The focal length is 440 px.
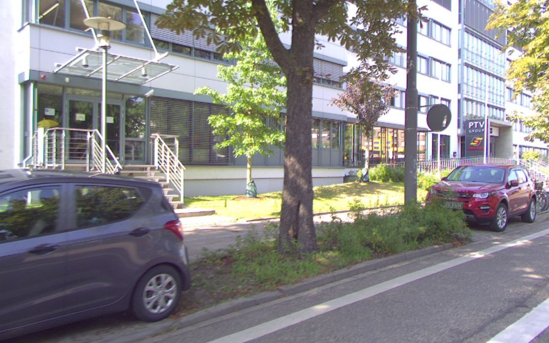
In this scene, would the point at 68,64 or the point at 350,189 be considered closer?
the point at 68,64

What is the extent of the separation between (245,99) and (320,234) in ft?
26.3

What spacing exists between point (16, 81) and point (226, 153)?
28.0 feet

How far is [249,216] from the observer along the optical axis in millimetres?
12022

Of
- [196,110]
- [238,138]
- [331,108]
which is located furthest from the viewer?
[331,108]

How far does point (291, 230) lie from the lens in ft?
23.0

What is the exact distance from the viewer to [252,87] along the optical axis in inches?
637

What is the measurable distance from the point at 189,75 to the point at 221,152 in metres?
3.64

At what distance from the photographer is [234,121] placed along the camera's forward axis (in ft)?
52.0

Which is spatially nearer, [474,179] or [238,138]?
[474,179]

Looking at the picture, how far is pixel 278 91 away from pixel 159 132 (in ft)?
22.2

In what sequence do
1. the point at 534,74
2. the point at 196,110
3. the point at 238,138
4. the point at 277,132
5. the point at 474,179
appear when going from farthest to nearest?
the point at 534,74 > the point at 277,132 > the point at 196,110 > the point at 238,138 > the point at 474,179

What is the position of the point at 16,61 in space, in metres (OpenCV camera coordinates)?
(-8.73, -3.58, 14.50)

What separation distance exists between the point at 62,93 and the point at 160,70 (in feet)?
12.6

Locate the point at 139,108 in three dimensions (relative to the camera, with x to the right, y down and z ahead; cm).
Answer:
(-602, -270, 1927)

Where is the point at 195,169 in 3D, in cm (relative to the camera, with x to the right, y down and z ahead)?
(-326, -8, 1806)

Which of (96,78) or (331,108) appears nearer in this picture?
(96,78)

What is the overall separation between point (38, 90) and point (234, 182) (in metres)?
8.48

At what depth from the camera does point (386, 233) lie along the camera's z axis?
7741 mm

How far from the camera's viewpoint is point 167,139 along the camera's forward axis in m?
17.2

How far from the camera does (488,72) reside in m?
43.9

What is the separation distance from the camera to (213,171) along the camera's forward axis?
18699 millimetres

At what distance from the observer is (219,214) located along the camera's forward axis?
41.2 feet
